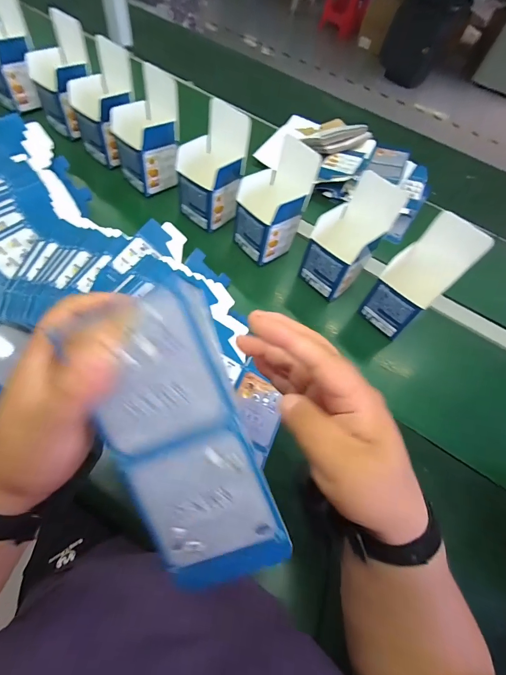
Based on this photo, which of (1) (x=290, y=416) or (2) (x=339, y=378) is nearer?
(2) (x=339, y=378)

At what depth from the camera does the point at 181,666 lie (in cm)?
22.4

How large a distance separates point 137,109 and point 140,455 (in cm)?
65.6

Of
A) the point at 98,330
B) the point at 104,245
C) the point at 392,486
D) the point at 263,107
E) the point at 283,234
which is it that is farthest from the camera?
the point at 263,107

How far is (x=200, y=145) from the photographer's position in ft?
1.829

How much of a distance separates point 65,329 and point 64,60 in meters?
0.784

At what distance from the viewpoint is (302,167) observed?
1.644 feet

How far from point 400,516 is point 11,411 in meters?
0.245

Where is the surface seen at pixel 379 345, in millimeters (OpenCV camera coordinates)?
(224, 15, 559)

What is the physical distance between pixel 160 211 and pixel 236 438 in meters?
0.574

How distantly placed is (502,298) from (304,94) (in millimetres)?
778

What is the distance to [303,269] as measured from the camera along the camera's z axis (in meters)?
0.569

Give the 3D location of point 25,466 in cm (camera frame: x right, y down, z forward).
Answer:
(-13.4, 7.6, 18.5)

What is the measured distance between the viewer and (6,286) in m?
0.405

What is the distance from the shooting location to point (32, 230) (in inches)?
16.79

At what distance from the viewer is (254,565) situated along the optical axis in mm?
204

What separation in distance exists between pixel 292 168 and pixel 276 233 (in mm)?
104

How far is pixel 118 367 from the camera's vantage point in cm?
18.0

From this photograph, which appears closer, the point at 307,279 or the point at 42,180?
the point at 42,180

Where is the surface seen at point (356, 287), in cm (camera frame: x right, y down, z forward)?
(19.9, -9.6, 60.7)

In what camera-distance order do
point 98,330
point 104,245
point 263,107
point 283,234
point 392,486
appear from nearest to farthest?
point 98,330, point 392,486, point 104,245, point 283,234, point 263,107

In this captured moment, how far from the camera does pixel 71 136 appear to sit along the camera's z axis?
0.678 meters

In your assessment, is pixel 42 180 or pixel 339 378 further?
pixel 42 180
